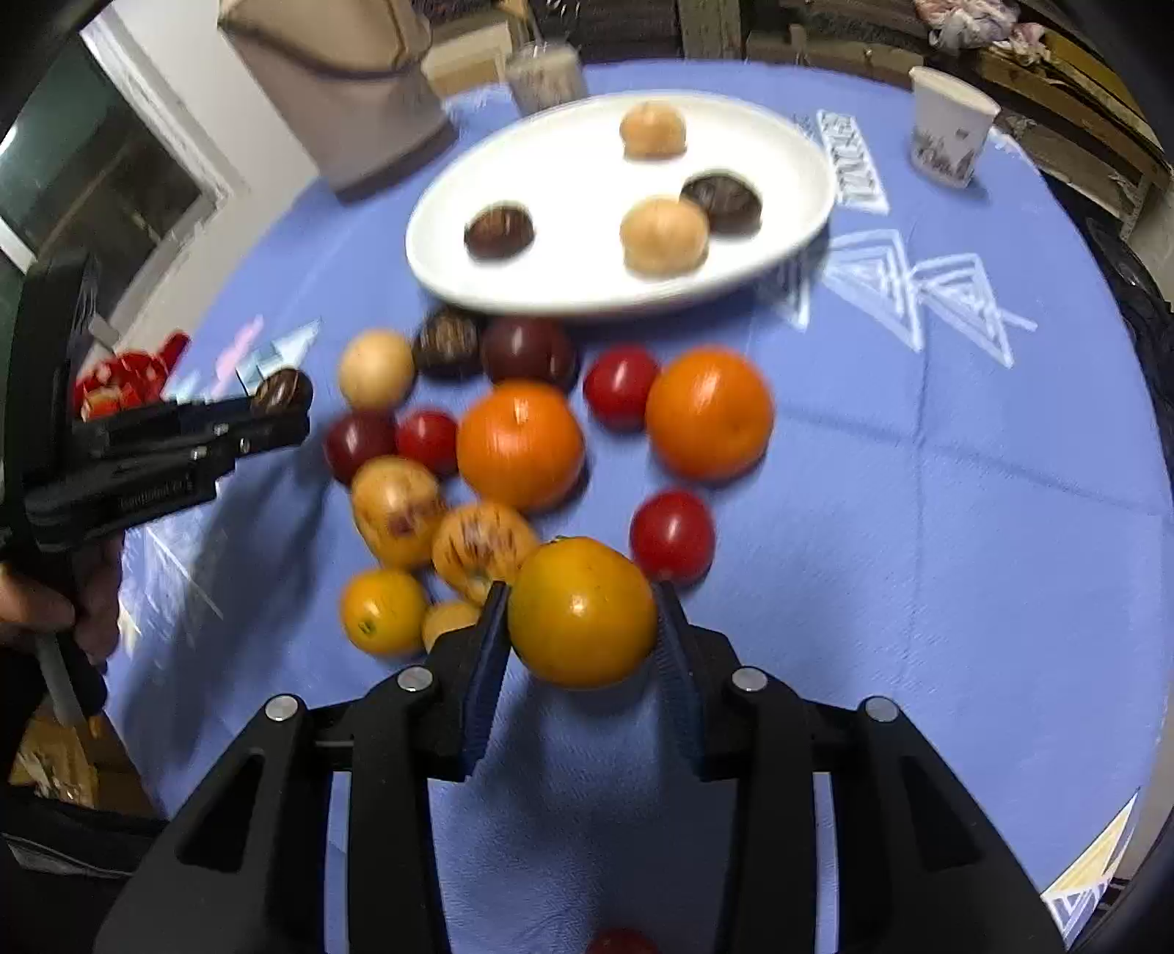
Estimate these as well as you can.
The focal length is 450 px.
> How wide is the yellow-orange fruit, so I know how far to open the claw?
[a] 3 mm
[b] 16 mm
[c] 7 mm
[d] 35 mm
[d]
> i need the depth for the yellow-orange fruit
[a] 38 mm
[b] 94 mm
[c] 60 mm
[b]
